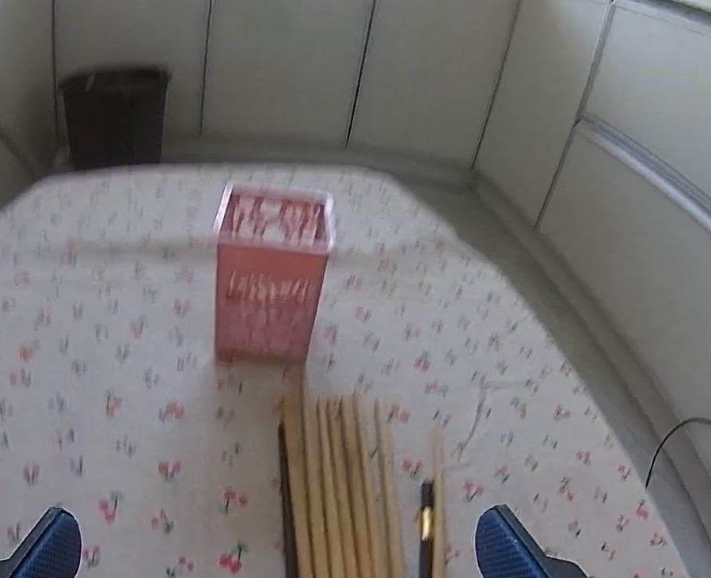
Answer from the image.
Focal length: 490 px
> I want to know how far point 406,449 is from the camera. I need it in mm. Answer in JSON.
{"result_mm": 310}
> What is the distance between point 155,416 and point 604,60, measured point to point? I need it in mm. Answer in JSON.
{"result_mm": 1107}
> Estimate how far from the lens point 604,60 is. I need it in mm. Answer in JSON.
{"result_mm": 903}
> How far off is point 155,416 from whoever took this picture? I need it in mm. Answer in JSON.
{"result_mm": 285}
> What's the straight distance from point 619,357 over to point 316,114? I need it in mm. Answer in JSON.
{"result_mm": 963}
> Less than 2000 millimetres between the lens and point 249,54? Answer in JSON.
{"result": true}
> dist point 194,142 to point 406,449? I need it in mm. Answer in JSON.
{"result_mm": 1174}
